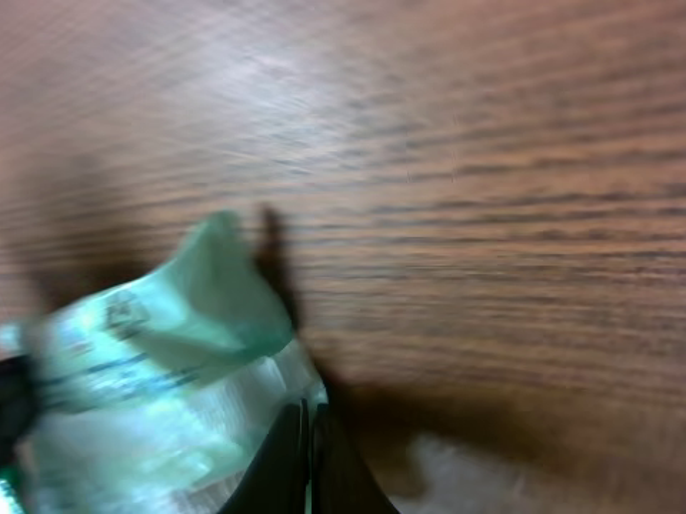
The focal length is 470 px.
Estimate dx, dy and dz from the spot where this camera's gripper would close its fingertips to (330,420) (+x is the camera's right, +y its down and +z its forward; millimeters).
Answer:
(5, -5, -12)

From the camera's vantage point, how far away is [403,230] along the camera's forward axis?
0.085 meters

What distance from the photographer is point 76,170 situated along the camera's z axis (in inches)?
4.99

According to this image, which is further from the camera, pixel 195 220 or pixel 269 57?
pixel 195 220

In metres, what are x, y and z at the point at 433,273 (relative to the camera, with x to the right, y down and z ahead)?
(0.016, 0.003, 0.084)

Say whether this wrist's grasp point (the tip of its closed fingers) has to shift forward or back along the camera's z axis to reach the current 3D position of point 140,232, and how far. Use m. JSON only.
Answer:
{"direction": "forward", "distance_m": 0.026}

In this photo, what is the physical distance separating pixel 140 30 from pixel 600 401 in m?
0.117

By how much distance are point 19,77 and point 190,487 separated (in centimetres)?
12.4

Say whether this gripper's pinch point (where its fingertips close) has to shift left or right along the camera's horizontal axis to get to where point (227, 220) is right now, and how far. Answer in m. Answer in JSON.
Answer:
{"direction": "left", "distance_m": 0.019}

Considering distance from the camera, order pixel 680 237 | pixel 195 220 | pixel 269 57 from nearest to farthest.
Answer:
pixel 680 237, pixel 269 57, pixel 195 220

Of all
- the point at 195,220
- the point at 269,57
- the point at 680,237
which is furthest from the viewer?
the point at 195,220

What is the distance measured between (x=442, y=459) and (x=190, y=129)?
8.8 centimetres

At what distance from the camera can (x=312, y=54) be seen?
0.083 metres

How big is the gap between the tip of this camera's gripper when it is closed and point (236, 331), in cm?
2.5

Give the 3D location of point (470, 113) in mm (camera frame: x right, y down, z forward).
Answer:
(20, -22, 74)

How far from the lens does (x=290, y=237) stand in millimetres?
97

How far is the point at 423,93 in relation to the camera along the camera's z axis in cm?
7.6

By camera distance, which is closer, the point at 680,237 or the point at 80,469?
the point at 680,237

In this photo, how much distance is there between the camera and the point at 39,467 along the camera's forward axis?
0.423 feet

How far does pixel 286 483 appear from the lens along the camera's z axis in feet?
0.205

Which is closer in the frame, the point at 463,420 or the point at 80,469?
the point at 463,420

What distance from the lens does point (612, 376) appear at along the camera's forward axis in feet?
0.246

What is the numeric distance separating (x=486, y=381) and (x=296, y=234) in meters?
0.046

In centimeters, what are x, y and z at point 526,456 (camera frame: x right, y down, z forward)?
(3.3, 3.6, 8.5)

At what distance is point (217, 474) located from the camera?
9.9cm

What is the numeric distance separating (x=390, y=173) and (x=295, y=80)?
0.026 m

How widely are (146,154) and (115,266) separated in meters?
0.038
